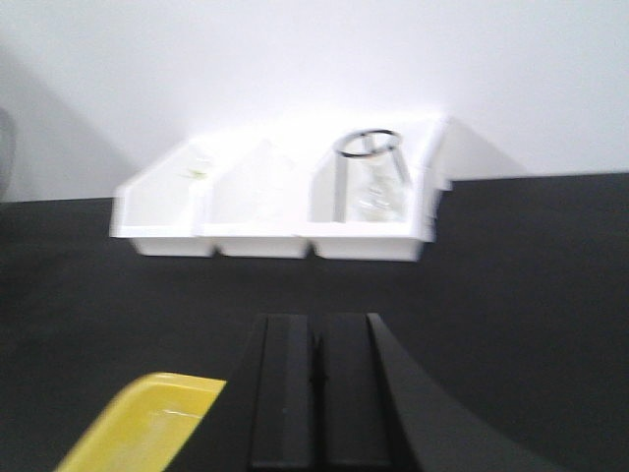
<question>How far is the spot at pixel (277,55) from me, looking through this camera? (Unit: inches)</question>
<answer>29.6in.</answer>
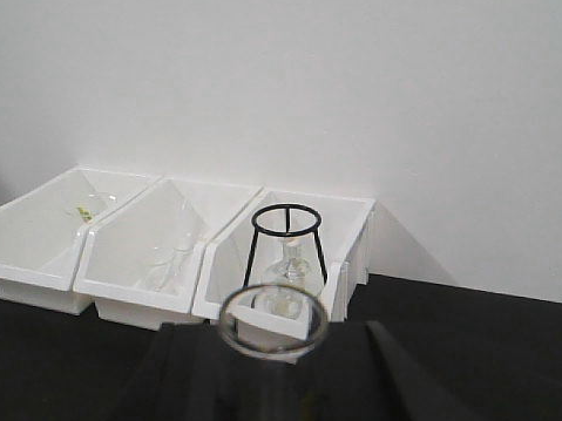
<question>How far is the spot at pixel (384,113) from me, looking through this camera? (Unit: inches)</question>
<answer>28.0in.</answer>
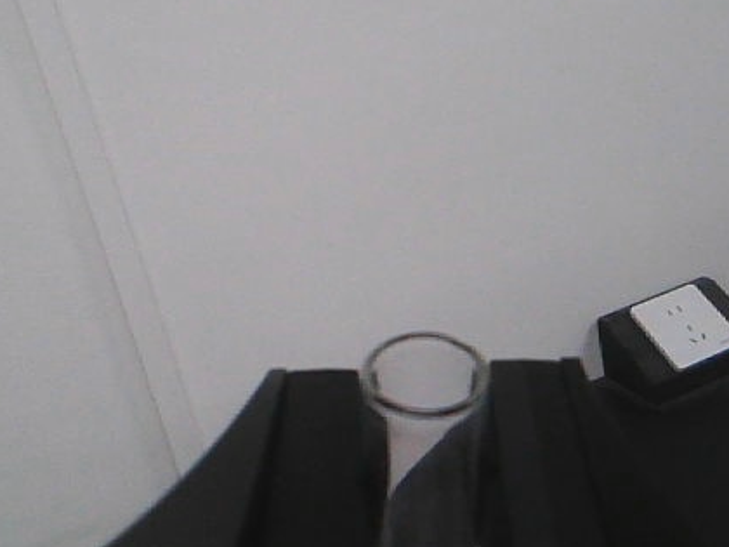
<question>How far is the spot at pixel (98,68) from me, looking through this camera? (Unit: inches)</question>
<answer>27.0in.</answer>
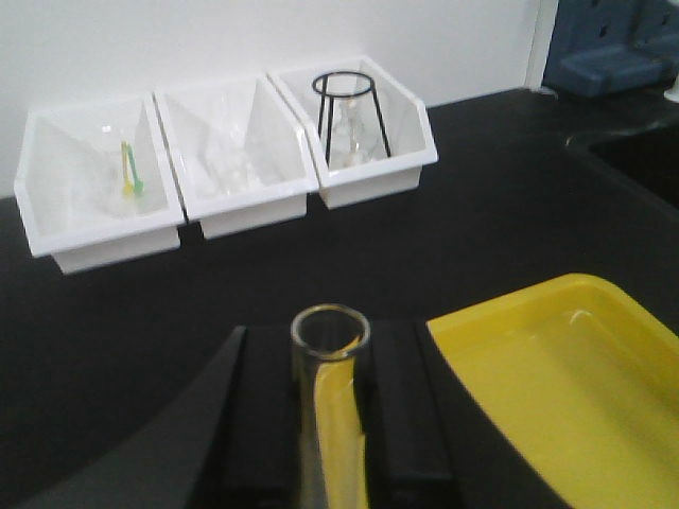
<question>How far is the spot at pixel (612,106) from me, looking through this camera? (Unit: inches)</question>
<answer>33.6in.</answer>
